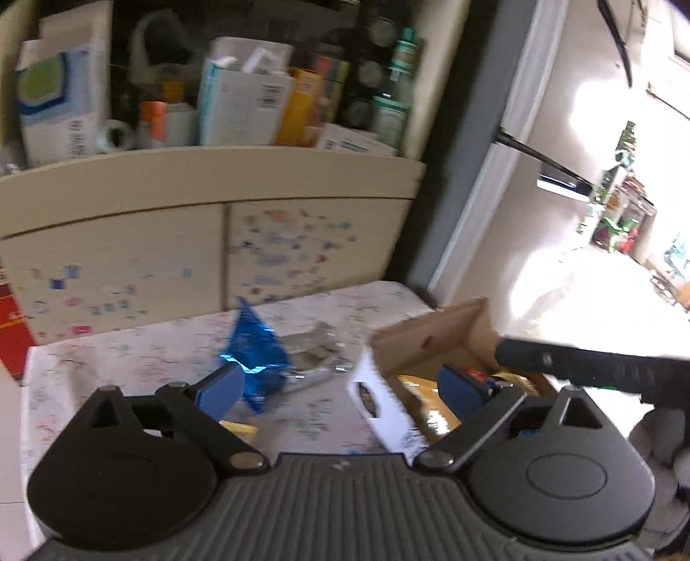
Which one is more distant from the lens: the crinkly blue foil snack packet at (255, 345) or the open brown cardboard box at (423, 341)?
The open brown cardboard box
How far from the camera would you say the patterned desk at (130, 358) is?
29.6 cm
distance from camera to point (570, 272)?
176.1 cm
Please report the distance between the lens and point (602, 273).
213.7 cm
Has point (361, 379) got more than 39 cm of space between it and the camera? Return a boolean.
False
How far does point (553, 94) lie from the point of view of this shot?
30.6 cm
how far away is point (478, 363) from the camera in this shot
39.3 cm
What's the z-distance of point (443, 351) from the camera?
39.4 cm
